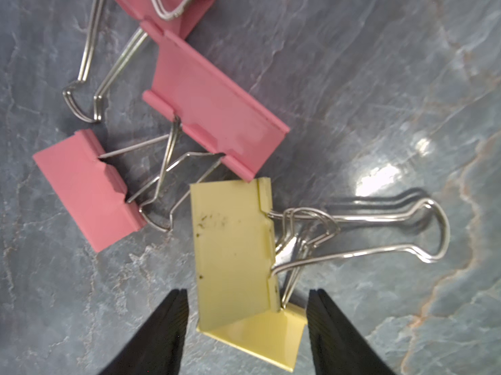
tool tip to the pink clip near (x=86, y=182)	0.089 metres
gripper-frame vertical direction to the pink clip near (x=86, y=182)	up
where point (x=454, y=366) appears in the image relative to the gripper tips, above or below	below
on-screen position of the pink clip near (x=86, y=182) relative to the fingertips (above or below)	above
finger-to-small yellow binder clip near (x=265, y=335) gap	0.028 metres
